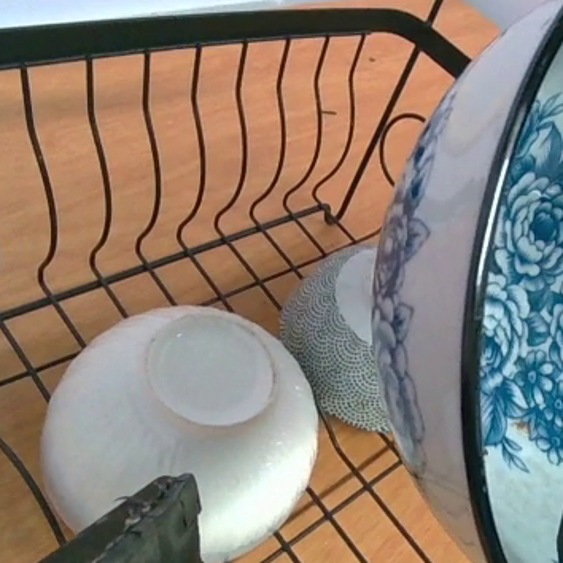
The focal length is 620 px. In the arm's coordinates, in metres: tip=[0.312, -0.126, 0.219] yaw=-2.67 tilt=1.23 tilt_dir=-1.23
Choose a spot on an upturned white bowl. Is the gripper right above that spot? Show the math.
Upturned white bowl: at (180, 434)
Where the gripper would land: (379, 513)
Offset right in the picture ~ -0.033 m
Offset up in the picture ~ 0.079 m
Picture right, in the arm's axes = (cos(yaw), sin(yaw)) = (cos(-2.67), sin(-2.67)) = (-0.891, -0.454)
Picture up, in the arm's axes = (-sin(yaw), cos(yaw)) = (0.454, -0.891)
Move = offset right * picture right + offset up * picture up = -0.033 * (-0.891, -0.454) + 0.079 * (0.454, -0.891) = (0.065, -0.055) m
Goal = tip + move = (0.312, -0.126) + (0.065, -0.055) = (0.377, -0.181) m
Distance to move = sqrt(0.065**2 + (-0.055)**2) = 0.085 m
Lined up (within 0.02 m)? 0.085 >= 0.02, so no
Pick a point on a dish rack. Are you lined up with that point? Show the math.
Dish rack: at (126, 31)
Where the gripper would land: (379, 513)
Offset right in the picture ~ -0.094 m
Offset up in the picture ~ 0.211 m
Picture right, in the arm's axes = (cos(yaw), sin(yaw)) = (cos(-2.67), sin(-2.67)) = (-0.891, -0.454)
Picture up, in the arm's axes = (-sin(yaw), cos(yaw)) = (0.454, -0.891)
Move = offset right * picture right + offset up * picture up = -0.094 * (-0.891, -0.454) + 0.211 * (0.454, -0.891) = (0.180, -0.145) m
Goal = tip + move = (0.312, -0.126) + (0.180, -0.145) = (0.492, -0.271) m
Distance to move = sqrt(0.180**2 + (-0.145)**2) = 0.231 m
Lined up (within 0.02 m)? 0.231 >= 0.02, so no
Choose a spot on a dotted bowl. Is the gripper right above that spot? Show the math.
Dotted bowl: at (342, 344)
Where the gripper would land: (379, 513)
Offset right in the picture ~ 0.033 m (measured in the arm's xy plane; from this camera angle, the point appears left of the landing spot)
Offset up in the picture ~ 0.157 m
Picture right, in the arm's axes = (cos(yaw), sin(yaw)) = (cos(-2.67), sin(-2.67)) = (-0.891, -0.454)
Picture up, in the arm's axes = (-sin(yaw), cos(yaw)) = (0.454, -0.891)
Move = offset right * picture right + offset up * picture up = 0.033 * (-0.891, -0.454) + 0.157 * (0.454, -0.891) = (0.042, -0.155) m
Goal = tip + move = (0.312, -0.126) + (0.042, -0.155) = (0.354, -0.281) m
Distance to move = sqrt(0.042**2 + (-0.155)**2) = 0.161 m
Lined up (within 0.02 m)? 0.161 >= 0.02, so no
